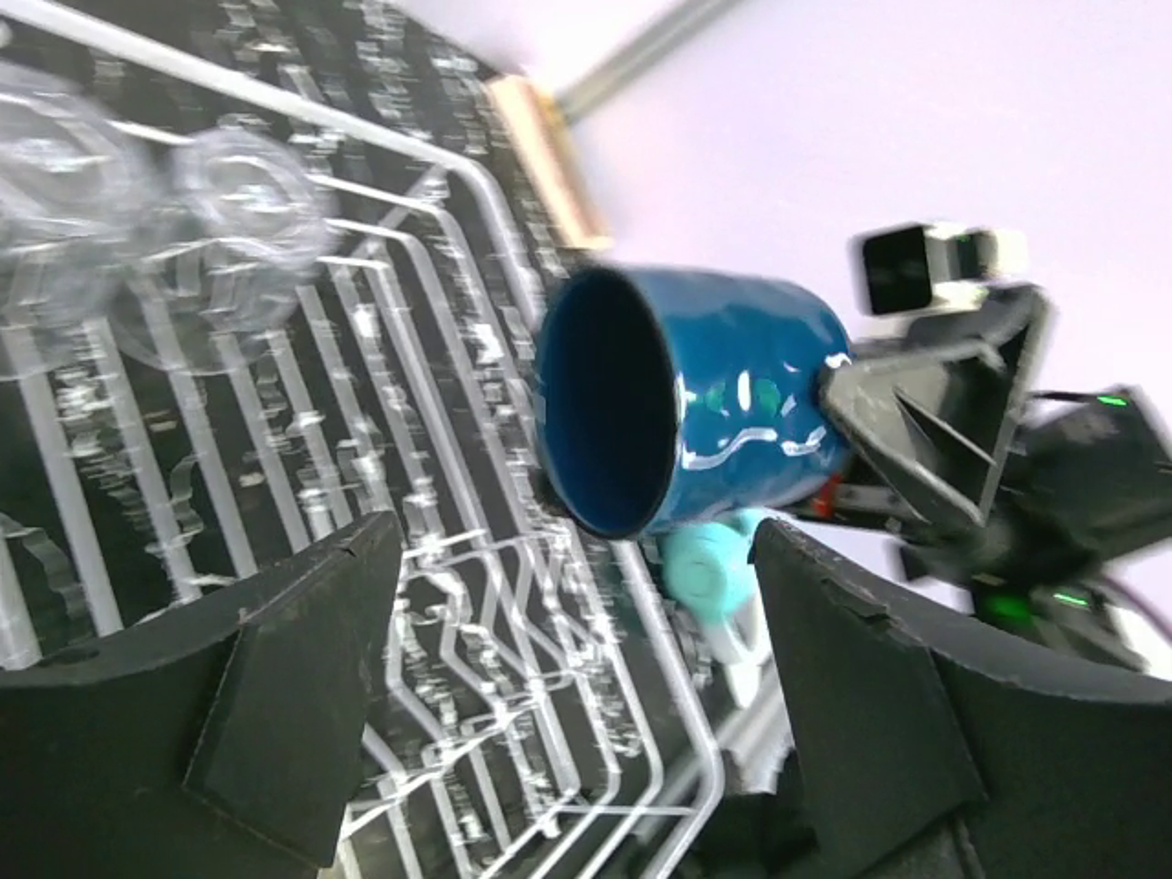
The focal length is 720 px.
Ignore everything else; how wide is the dark blue mug seen at x=678, y=376? -> Something like 96 millimeters.
Which of the dark blue mug seen at x=678, y=376 or the dish rack seen at x=535, y=731 is the shorter distance from the camera? -> The dark blue mug sits closer.
